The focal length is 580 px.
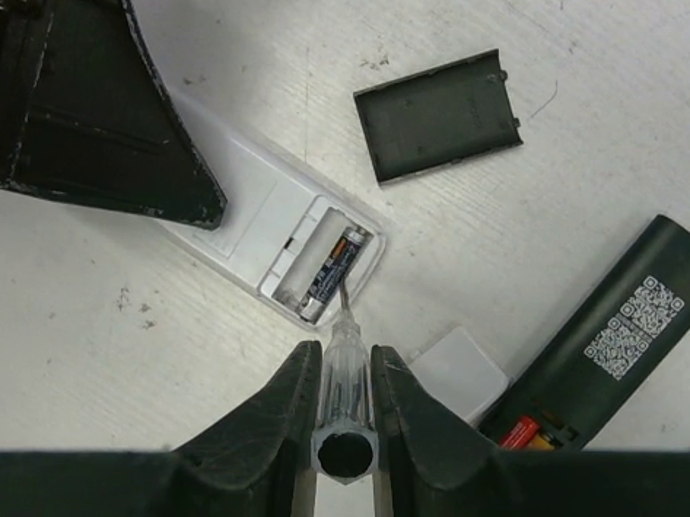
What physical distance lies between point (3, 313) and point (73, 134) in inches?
5.12

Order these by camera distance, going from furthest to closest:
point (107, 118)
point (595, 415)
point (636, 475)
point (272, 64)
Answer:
point (272, 64) → point (595, 415) → point (107, 118) → point (636, 475)

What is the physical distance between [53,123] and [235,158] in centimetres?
7.5

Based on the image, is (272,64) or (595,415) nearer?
(595,415)

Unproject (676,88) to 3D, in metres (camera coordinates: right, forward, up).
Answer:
(0.135, 0.233, 0.070)

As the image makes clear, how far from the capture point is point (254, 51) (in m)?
0.249

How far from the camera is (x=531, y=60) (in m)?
0.238

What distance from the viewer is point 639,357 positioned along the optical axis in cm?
22.4

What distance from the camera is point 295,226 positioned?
233 mm

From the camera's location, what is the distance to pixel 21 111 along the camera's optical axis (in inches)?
6.34

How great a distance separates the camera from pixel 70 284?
0.856 ft

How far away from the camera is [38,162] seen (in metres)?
0.174

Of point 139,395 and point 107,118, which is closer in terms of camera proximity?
point 107,118

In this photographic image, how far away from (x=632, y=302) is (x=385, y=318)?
0.099m

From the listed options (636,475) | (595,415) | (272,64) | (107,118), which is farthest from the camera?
(272,64)

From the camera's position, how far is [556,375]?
0.228 meters

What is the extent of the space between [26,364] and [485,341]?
0.209 m

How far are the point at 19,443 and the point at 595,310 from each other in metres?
0.265

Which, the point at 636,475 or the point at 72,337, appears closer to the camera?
the point at 636,475

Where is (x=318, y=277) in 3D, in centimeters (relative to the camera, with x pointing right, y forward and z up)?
(-1.1, 24.0, -0.8)

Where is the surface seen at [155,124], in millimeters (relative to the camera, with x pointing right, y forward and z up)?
(-64, 196, 45)

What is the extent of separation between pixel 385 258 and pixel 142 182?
0.103m

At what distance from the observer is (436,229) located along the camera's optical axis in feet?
0.802
